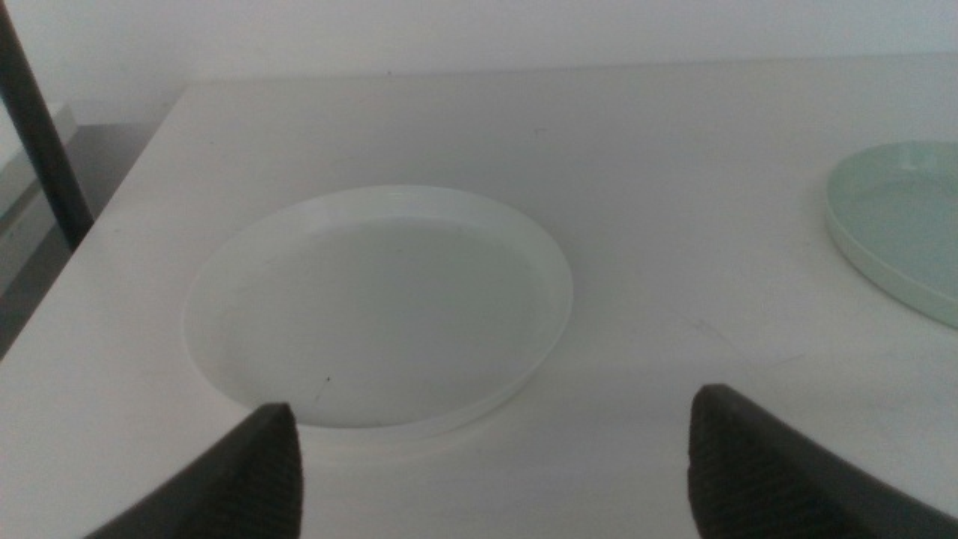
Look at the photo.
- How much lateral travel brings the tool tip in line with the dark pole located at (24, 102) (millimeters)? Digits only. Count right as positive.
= -246
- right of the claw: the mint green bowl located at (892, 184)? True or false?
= True
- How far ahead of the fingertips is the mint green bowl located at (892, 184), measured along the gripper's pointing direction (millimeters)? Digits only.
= 327
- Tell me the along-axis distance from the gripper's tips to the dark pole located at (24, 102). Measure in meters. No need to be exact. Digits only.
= 0.27
